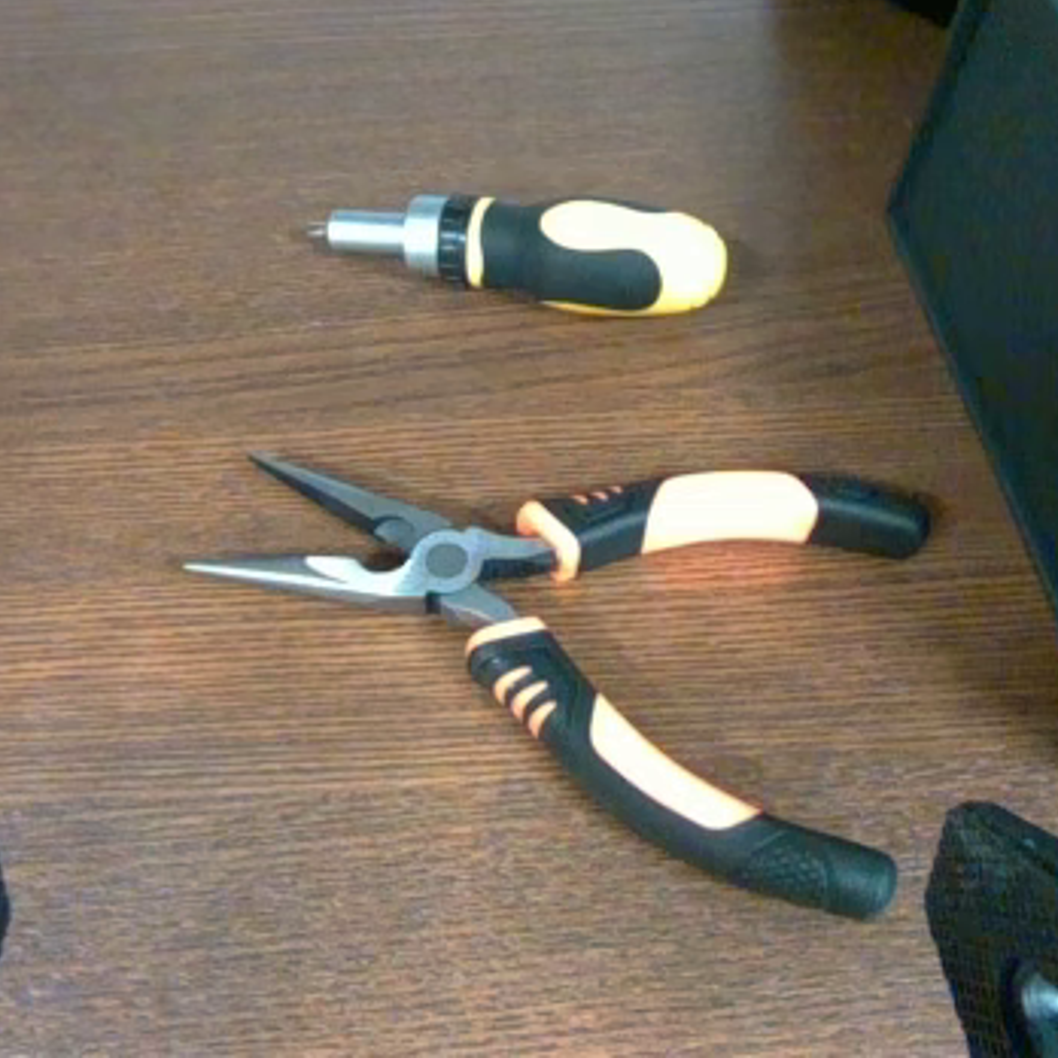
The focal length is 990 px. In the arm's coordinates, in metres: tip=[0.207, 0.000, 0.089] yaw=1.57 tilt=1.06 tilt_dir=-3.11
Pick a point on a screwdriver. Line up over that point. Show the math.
Screwdriver: at (609, 256)
Where the gripper would land: (488, 1014)
Error right in the image ≈ 0.031 m
Error up in the image ≈ 0.170 m
Image right, in the arm's axes = (cos(yaw), sin(yaw)) = (cos(1.57), sin(1.57)) = (0.001, 1.000)
Image up, in the arm's axes = (-sin(yaw), cos(yaw)) = (-1.000, 0.001)
Move = error right × image right + error up × image up = 0.031 × (0.001, 1.000) + 0.170 × (-1.000, 0.001) = (-0.170, 0.031) m
New position = tip + move = (0.207, 0.000) + (-0.170, 0.031) = (0.037, 0.031) m
Distance to move = √((-0.170)² + 0.031²) = 0.173 m
Lined up to begin with (within 0.02 m)? 0.173 ≥ 0.02, so no
